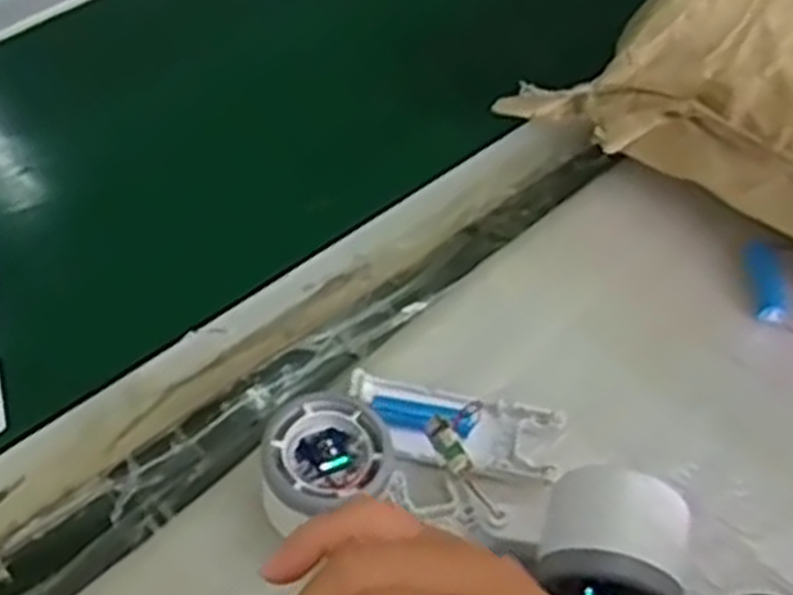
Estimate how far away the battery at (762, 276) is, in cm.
54.4
